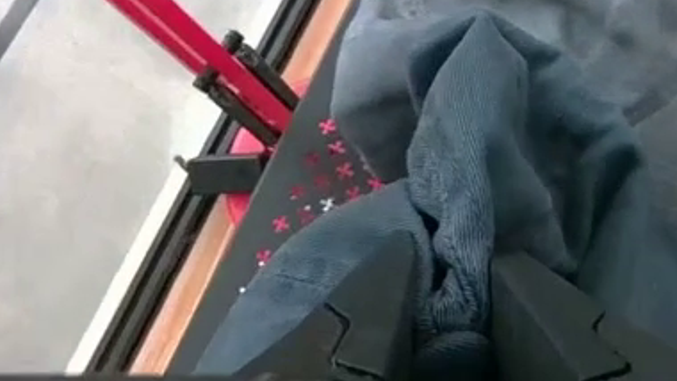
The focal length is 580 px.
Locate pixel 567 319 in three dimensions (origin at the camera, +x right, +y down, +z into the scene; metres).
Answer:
(0.028, 0.016, 0.070)

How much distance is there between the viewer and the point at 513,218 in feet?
0.39

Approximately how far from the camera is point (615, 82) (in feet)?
0.62

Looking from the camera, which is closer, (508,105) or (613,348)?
(613,348)

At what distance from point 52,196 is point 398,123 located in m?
1.39

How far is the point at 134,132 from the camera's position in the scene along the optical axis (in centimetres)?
141.5

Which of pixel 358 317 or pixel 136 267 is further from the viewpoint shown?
pixel 136 267

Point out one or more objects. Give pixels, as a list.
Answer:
- dark blue denim hat (517, 132)

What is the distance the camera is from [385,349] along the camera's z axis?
6.4 centimetres

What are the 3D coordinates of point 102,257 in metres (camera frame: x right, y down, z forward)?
(-0.522, 0.148, 1.347)

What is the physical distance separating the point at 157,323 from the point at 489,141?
356 mm

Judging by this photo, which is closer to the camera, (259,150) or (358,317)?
(358,317)

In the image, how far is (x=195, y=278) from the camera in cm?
41.9

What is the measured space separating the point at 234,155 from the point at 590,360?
13.44 inches

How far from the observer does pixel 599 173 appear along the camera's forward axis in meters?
0.14

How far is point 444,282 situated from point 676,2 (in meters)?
0.15

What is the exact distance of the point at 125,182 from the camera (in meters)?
1.39

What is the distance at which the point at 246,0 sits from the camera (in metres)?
1.43
